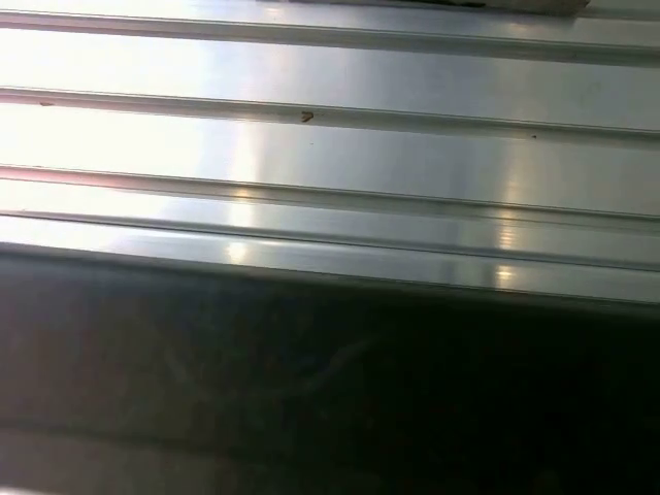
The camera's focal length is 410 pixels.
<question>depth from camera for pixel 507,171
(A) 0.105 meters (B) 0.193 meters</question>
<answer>B</answer>
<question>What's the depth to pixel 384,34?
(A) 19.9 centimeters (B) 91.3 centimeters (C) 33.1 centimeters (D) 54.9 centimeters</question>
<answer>A</answer>
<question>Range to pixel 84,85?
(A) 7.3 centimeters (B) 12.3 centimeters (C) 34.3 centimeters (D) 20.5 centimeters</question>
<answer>D</answer>
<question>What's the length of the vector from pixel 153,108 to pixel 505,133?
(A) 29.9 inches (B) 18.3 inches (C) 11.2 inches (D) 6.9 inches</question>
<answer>D</answer>
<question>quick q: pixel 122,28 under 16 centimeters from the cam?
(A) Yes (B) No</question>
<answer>B</answer>
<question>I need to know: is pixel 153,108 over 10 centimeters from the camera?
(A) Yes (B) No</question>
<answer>A</answer>
